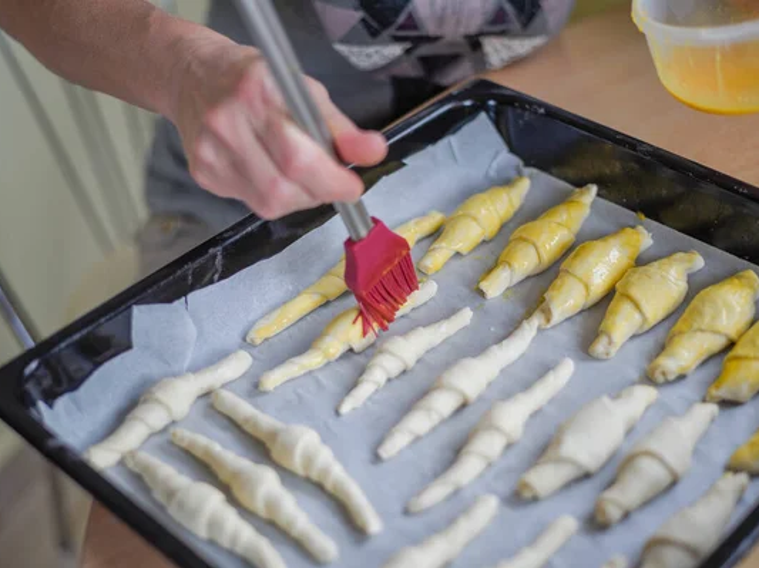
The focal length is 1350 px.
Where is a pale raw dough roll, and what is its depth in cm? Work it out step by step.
Location: (332, 285)
Edge pixels: (247, 339), (442, 214)
Apparent size = sqrt((442 - 247)^2 + (339 - 214)^2) = 232 px
True size: about 12.2 cm
Distance = focal length * true size / apparent size = 1350 * 12.2 / 232 = 71.0 cm
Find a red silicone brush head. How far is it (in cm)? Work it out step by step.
Location: (379, 275)
Edge pixels: (379, 219), (382, 329)
Apparent size = sqrt((382 - 379)^2 + (329 - 219)^2) = 110 px
True size: about 5.3 cm
Distance = focal length * true size / apparent size = 1350 * 5.3 / 110 = 65.0 cm
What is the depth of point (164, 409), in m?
0.649
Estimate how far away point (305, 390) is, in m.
0.670
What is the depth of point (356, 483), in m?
0.621
